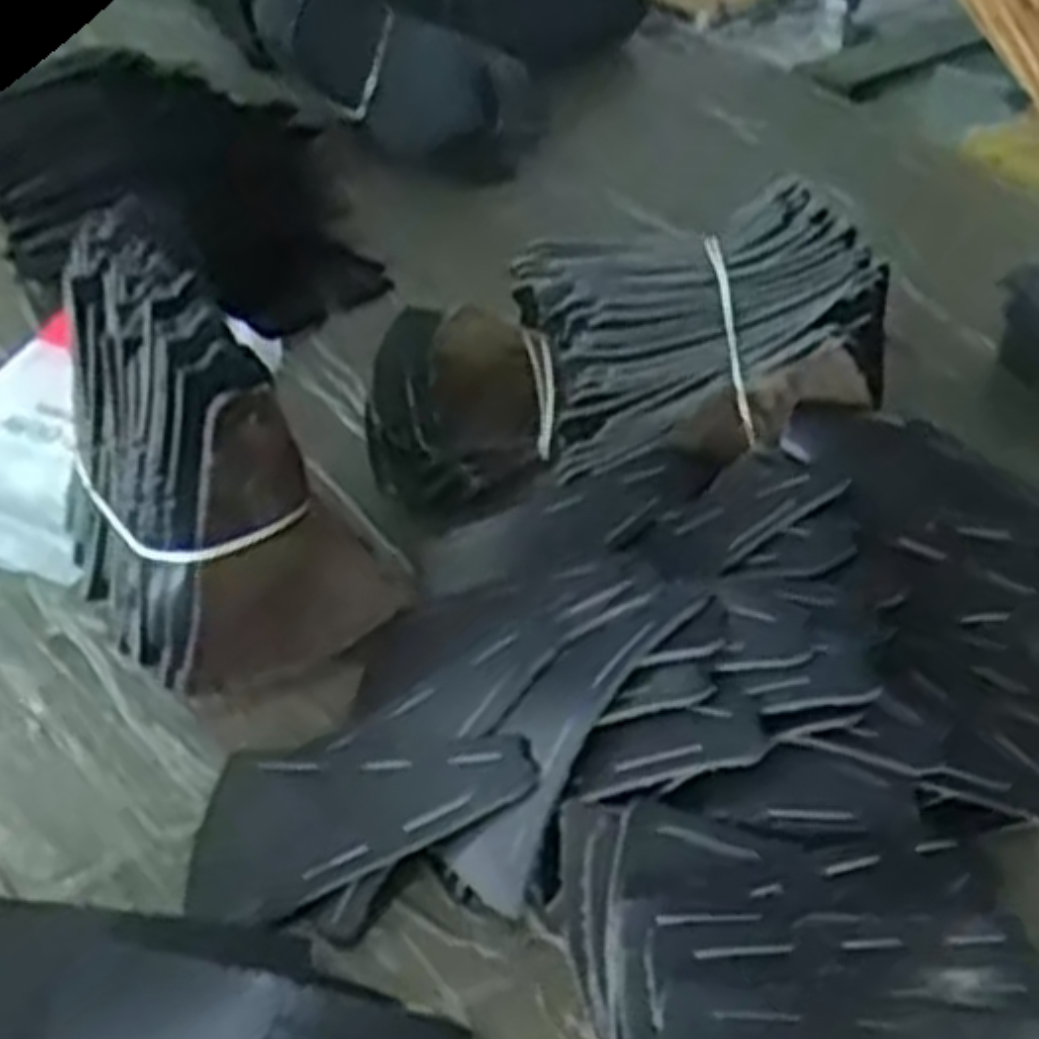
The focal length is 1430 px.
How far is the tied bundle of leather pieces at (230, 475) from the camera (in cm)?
52.7
